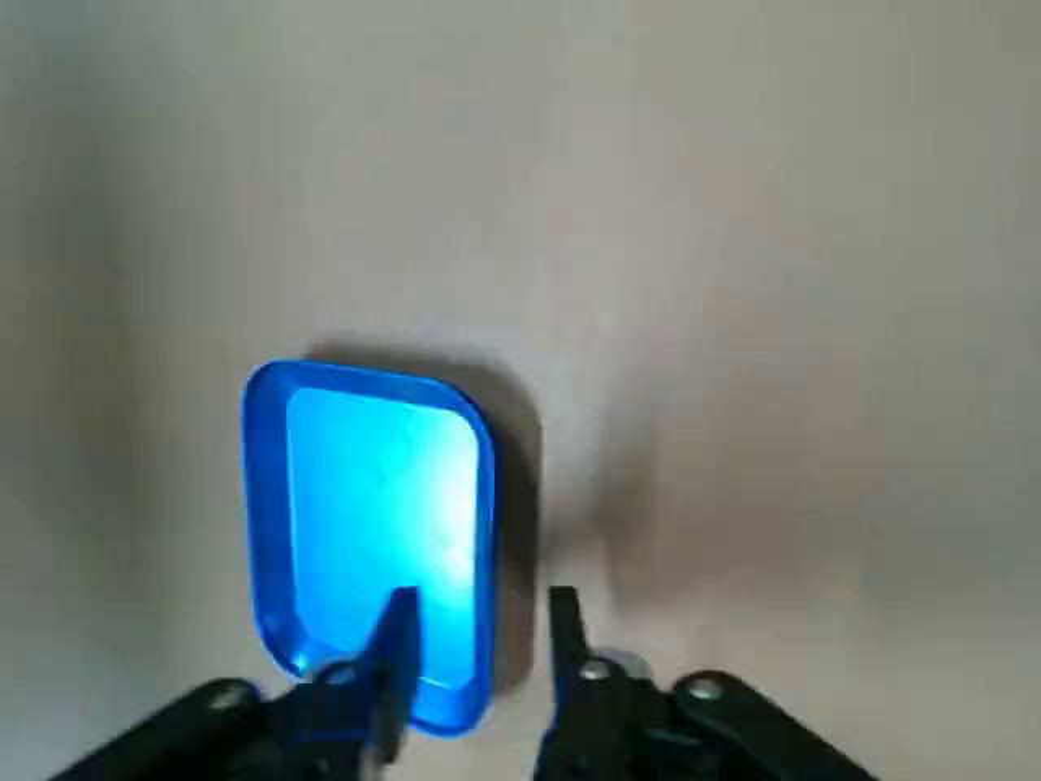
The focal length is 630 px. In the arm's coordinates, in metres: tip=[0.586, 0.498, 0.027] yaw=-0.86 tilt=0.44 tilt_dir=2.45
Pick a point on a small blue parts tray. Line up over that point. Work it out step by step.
Small blue parts tray: at (370, 464)
Going straight down, the gripper lands at: (525, 576)
Error right in the image: about -0.045 m
Error up in the image: about 0.029 m
Image right, in the arm's axes = (cos(yaw), sin(yaw)) = (cos(-0.86), sin(-0.86)) = (0.652, -0.758)
Image up, in the arm's axes = (-sin(yaw), cos(yaw)) = (0.758, 0.652)
Move = error right * image right + error up * image up = -0.045 * (0.652, -0.758) + 0.029 * (0.758, 0.652) = (-0.007, 0.053) m
Target = tip + move = (0.586, 0.498) + (-0.007, 0.053) = (0.579, 0.551) m
Distance to move = sqrt((-0.007)^2 + 0.053^2) = 0.053 m
Already lined up (within 0.02 m)? 0.053 >= 0.02, so no
